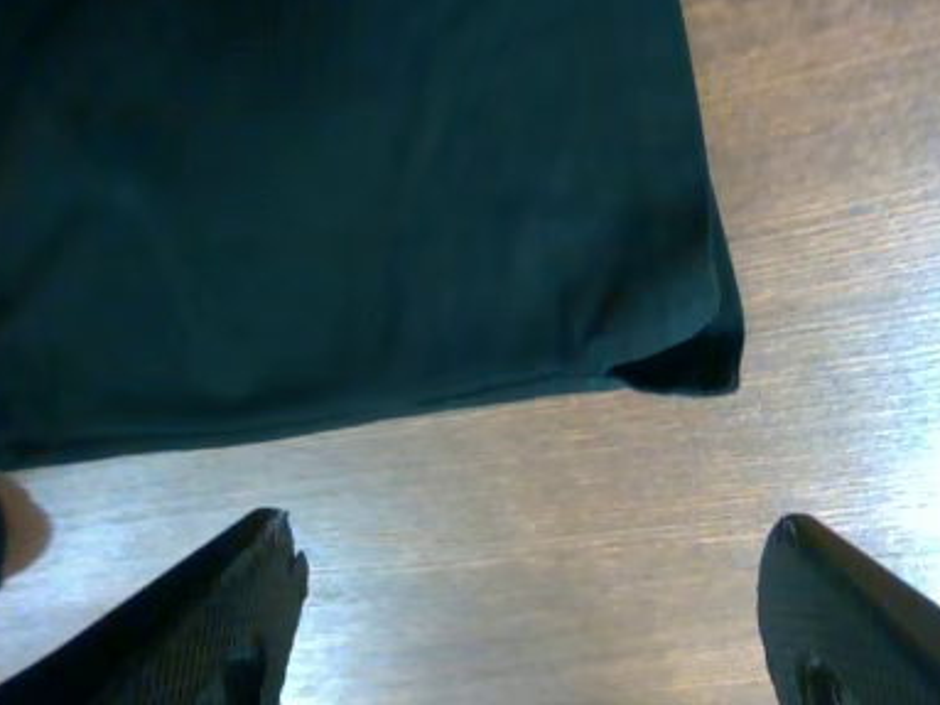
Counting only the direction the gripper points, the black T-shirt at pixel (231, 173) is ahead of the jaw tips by 21 cm.
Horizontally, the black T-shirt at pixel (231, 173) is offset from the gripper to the left.
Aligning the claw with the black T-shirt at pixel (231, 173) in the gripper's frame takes 11 cm left and 2 cm down.
